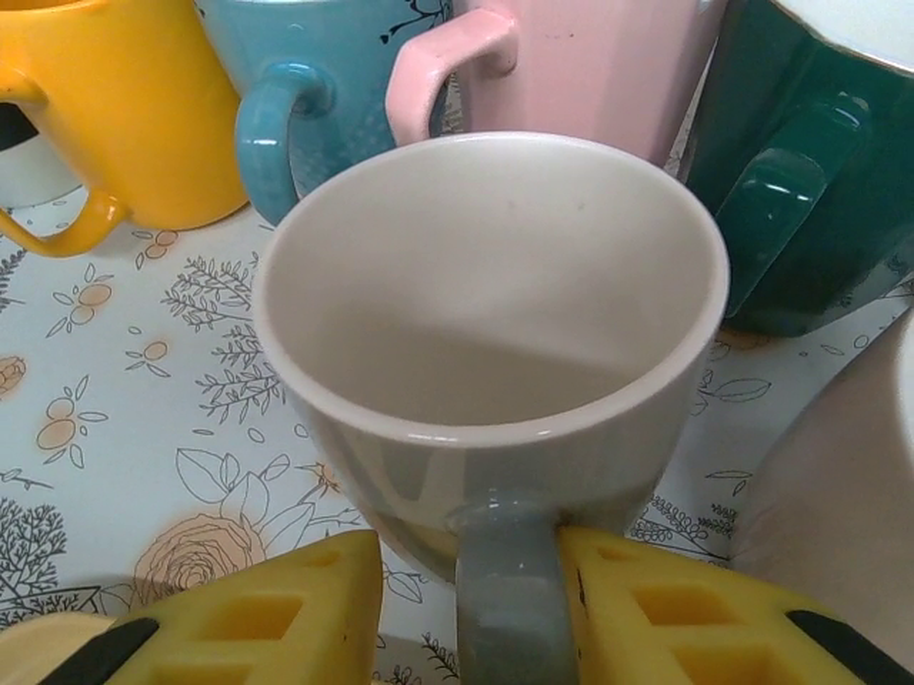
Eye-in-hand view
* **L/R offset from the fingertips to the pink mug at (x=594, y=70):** Right 36 mm
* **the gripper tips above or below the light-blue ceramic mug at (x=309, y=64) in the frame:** Below
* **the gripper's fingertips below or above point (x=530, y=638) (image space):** Above
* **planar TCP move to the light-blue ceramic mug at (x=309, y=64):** Left 44 mm, up 77 mm
